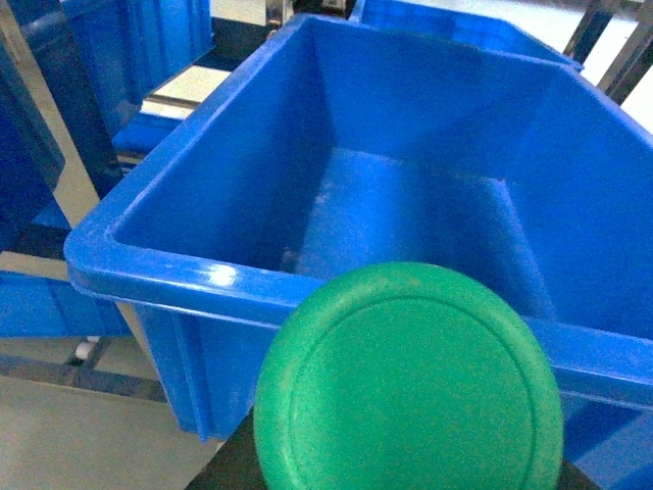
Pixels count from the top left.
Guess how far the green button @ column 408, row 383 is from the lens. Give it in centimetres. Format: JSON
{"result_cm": 6.6}
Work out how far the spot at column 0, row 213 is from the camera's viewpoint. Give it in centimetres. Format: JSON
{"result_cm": 35.2}
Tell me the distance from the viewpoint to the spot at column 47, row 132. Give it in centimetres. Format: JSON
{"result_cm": 26.1}
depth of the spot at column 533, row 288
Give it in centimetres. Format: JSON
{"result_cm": 45.1}
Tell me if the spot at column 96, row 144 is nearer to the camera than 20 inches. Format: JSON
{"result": true}
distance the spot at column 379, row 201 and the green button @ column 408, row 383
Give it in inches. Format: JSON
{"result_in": 18.8}
